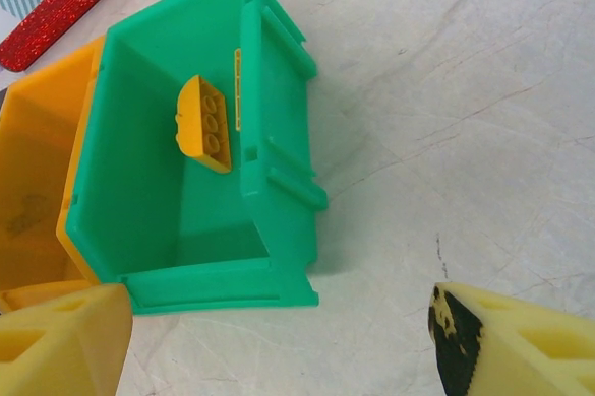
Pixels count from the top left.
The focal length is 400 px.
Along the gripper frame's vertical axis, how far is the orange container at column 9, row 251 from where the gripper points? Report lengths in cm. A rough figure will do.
Down: 12cm.
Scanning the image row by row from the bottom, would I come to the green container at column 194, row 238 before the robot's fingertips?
No.
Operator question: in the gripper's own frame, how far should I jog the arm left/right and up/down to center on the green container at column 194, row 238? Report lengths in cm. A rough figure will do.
Left: 5cm, then down: 9cm.
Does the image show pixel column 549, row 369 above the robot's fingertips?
No.
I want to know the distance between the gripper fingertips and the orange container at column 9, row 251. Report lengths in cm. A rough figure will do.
28cm.
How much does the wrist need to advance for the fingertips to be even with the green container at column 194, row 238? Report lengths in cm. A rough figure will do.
14cm.
